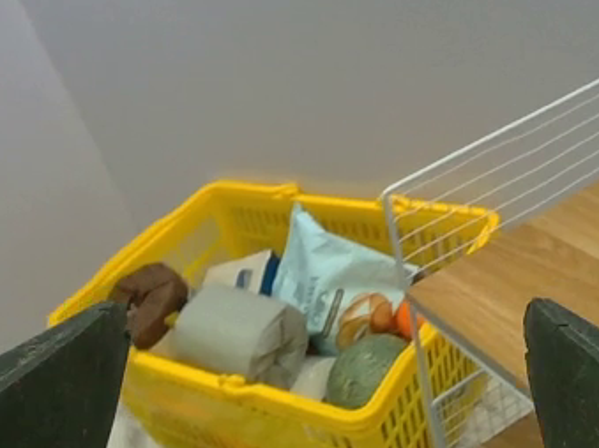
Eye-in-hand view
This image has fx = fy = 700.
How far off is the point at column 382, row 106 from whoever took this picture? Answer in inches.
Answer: ~30.6 in.
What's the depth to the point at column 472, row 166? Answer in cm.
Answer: ~76.2 cm.
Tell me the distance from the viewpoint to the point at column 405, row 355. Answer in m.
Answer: ~0.612 m.
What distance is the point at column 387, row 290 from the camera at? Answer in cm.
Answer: ~81.6 cm.
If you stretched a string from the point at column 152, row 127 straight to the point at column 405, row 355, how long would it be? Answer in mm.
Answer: ~560 mm.
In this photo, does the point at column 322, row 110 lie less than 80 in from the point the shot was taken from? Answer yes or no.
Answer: Yes.
